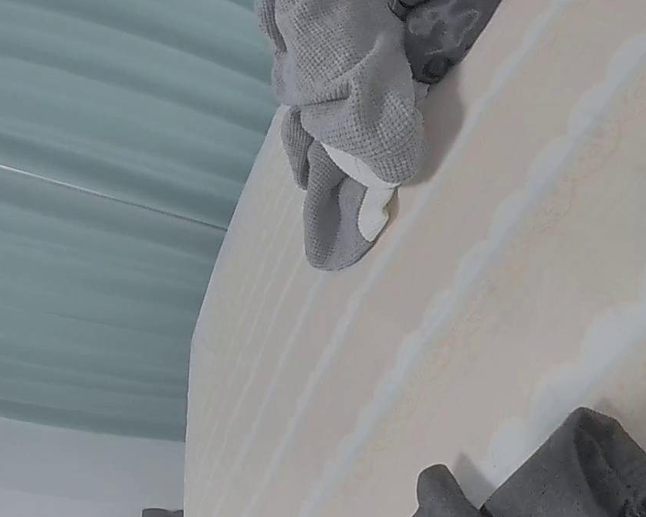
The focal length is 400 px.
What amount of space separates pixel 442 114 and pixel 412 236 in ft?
0.282

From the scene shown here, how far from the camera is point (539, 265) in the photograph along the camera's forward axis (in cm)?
13.8

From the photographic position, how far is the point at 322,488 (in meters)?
0.260

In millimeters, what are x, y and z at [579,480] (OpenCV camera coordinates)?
(68, 61, 84)

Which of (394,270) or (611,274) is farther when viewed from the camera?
(394,270)

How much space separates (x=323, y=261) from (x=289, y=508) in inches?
8.43

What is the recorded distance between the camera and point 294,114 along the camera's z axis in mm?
359

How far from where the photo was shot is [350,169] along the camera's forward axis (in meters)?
0.291

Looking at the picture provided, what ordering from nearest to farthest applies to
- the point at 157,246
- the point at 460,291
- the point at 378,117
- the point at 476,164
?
1. the point at 460,291
2. the point at 476,164
3. the point at 378,117
4. the point at 157,246

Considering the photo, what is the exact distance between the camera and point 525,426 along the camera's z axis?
4.73 inches

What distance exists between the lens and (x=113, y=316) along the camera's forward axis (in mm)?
2019

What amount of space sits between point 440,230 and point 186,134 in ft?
4.934

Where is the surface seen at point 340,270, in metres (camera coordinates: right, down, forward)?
(0.014, 0.009, 0.326)

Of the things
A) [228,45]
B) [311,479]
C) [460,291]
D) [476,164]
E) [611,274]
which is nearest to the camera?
[611,274]

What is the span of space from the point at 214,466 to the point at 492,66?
741 mm

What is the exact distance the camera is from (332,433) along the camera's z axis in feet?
0.867

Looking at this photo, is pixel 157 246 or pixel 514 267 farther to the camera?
pixel 157 246

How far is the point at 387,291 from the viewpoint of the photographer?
0.798 feet

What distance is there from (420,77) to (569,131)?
0.146 m

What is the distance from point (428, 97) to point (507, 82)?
87 millimetres

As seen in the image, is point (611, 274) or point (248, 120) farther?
point (248, 120)

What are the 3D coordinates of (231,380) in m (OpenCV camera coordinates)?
(-0.161, 0.199, 0.684)

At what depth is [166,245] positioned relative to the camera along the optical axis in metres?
1.798
